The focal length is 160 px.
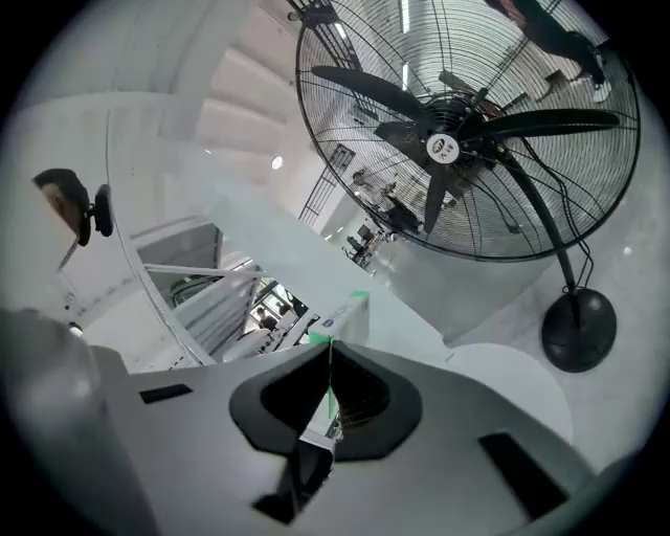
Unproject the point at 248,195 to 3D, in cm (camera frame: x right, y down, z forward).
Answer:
(-42.7, -34.2, 68.2)

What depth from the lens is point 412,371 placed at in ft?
0.21

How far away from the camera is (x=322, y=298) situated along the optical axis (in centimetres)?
67.7

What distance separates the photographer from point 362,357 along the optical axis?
0.271 ft

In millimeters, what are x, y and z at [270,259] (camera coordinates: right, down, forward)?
(-289, -26, 671)

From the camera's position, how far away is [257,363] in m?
0.07

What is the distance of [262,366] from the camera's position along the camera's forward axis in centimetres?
6.9

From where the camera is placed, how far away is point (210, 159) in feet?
2.25

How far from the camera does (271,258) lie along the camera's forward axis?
0.67m

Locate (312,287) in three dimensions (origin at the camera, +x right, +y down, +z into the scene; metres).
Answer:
(-0.101, 0.097, 0.676)

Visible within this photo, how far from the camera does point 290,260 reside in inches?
26.63

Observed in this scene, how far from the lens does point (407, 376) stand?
6.2 cm
